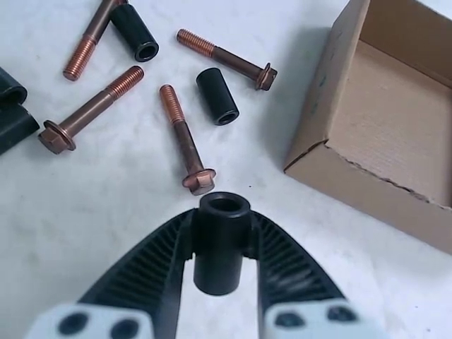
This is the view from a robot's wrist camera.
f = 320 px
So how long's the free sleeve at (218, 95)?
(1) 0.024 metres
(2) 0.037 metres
(2)
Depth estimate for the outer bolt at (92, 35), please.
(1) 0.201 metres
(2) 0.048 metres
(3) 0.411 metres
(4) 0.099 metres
(1)
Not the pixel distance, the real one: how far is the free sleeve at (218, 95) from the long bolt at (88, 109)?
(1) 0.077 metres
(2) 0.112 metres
(1)
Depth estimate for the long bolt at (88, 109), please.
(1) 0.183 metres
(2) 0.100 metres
(1)
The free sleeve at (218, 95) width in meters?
0.017 metres
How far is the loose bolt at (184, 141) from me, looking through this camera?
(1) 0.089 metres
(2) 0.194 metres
(2)
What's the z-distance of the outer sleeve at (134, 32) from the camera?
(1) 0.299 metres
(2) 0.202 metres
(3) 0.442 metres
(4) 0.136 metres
(2)
